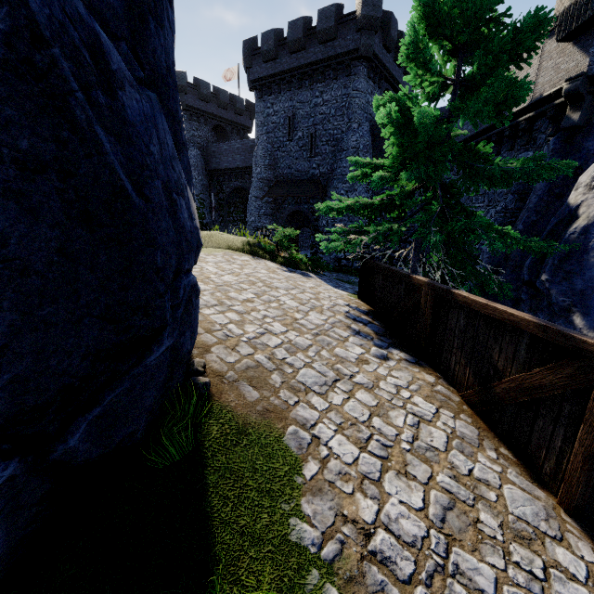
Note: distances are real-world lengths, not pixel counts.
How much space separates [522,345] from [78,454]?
481cm

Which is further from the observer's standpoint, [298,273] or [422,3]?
[298,273]

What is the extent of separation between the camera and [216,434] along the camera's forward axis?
3314 millimetres

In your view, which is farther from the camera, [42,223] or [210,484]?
[210,484]

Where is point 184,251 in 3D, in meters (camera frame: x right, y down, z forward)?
(-0.92, -0.38, 2.43)

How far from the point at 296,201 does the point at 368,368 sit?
20548 millimetres

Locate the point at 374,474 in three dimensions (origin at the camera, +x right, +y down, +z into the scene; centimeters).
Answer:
(87, 200, 334)

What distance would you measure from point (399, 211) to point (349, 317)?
400 centimetres

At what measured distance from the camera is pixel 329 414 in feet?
13.1

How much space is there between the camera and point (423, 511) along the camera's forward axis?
3.05m

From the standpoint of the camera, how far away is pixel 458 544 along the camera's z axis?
283 cm

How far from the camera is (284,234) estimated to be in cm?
1220

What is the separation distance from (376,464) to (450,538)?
897 mm

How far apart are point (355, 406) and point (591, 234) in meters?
7.56

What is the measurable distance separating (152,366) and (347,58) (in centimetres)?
2468

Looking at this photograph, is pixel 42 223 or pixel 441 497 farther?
pixel 441 497

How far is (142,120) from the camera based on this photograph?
183 cm

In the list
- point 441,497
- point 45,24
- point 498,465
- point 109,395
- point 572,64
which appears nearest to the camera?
point 45,24

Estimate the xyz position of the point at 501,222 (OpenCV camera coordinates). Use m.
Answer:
(8.01, -2.92, 11.62)

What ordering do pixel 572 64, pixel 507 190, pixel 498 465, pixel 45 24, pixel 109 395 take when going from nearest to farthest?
pixel 45 24, pixel 109 395, pixel 498 465, pixel 572 64, pixel 507 190

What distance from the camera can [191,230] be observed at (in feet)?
9.21

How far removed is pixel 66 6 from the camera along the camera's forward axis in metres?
1.12

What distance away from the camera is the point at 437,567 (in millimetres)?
2660
